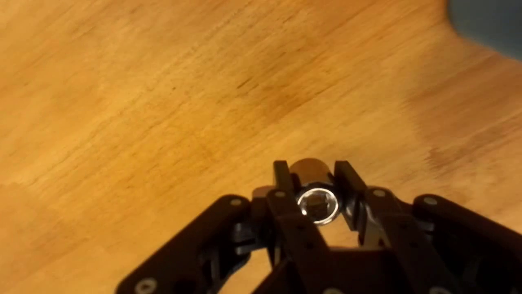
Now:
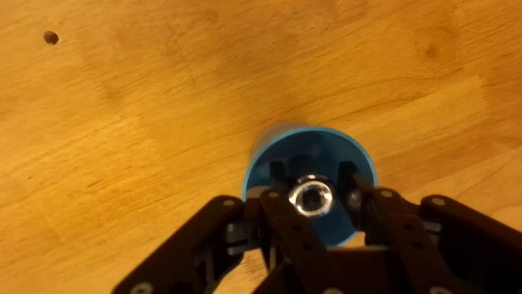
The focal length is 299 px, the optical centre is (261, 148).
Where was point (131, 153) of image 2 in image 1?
[280, 38]
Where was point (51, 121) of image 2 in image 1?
[182, 14]
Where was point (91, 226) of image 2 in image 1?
[243, 139]
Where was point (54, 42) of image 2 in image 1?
out of view
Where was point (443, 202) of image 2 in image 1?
on the gripper
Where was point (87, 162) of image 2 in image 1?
[229, 60]
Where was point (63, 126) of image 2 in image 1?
[197, 18]
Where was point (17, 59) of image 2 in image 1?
out of view
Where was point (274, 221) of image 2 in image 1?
on the gripper
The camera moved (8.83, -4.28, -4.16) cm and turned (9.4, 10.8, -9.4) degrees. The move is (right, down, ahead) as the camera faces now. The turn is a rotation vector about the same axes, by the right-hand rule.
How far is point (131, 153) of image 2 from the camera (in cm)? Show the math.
Match in image 1: (280, 38)
Lens distortion: small
Corrected for the turn = (280, 38) rotated by (-9.4, -10.8, 9.4) degrees = (237, 91)
Parallax in x = 237 − 131 = 106 px
Pixels from centre = 237 − 261 = -24 px
Depth = (focal length × move right − pixels from centre × move ahead) / parallax = (299 × 8.83 − (-24) × (-4.16)) / 106 = (2640.17 − 99.84) / 106 = 2540.33 / 106 = 24.0 cm
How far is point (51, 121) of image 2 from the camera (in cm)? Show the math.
Match in image 1: (182, 14)
Lens distortion: small
Corrected for the turn = (182, 14) rotated by (-9.4, -10.8, 9.4) degrees = (145, 48)
Parallax in x = 145 − 51 = 94 px
Pixels from centre = 145 − 261 = -116 px
Depth = (focal length × move right − pixels from centre × move ahead) / parallax = (299 × 8.83 − (-116) × (-4.16)) / 94 = (2640.17 − 482.56) / 94 = 2157.61 / 94 = 23.0 cm
